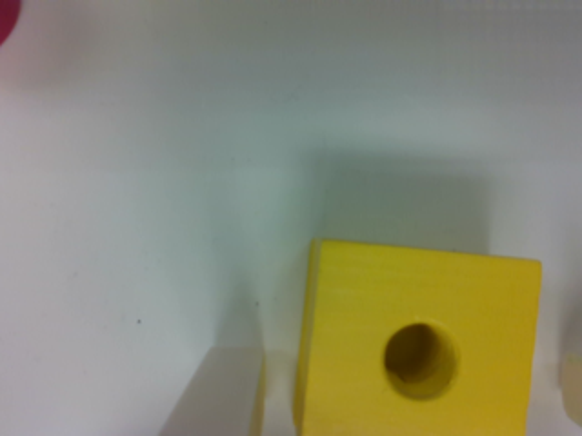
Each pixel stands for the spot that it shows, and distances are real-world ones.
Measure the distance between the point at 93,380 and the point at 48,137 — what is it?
6.5 cm

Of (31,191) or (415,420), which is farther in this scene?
(31,191)

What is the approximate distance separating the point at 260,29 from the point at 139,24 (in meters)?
0.032

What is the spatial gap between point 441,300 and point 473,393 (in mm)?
20

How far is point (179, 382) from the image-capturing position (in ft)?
0.481

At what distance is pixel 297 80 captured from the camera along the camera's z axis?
0.150 metres

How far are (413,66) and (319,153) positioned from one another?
0.035 metres

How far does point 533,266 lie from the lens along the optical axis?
11.9 cm

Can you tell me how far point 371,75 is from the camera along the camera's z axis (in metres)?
0.151

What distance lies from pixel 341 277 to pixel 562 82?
0.086m

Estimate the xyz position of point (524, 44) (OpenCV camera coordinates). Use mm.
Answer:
(63, -47, 152)

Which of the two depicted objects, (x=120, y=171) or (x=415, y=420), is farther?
(x=120, y=171)

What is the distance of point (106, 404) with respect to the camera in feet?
0.479

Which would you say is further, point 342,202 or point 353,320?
point 342,202

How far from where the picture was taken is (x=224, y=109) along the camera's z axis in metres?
0.149

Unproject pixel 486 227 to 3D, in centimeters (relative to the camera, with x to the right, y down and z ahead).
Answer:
(5.2, 0.3, 15.0)

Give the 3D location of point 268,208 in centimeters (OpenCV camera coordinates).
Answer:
(-0.6, -0.2, 14.9)

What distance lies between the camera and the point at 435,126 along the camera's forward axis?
15.1cm

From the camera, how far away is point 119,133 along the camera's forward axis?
0.487ft

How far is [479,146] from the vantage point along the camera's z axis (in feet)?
0.494
